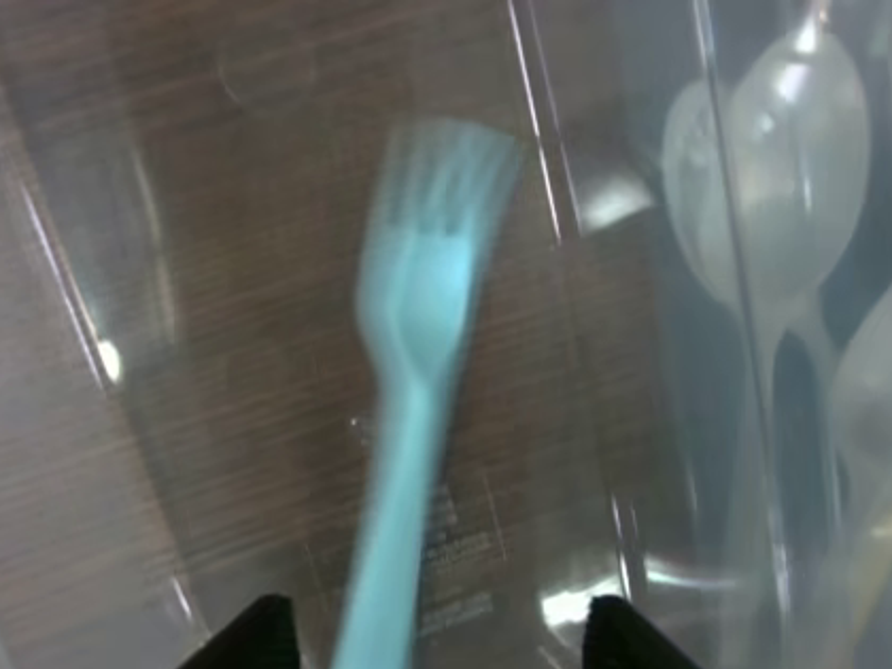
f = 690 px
1. the container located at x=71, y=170 less than 5 cm from the end effector fingertips
No.
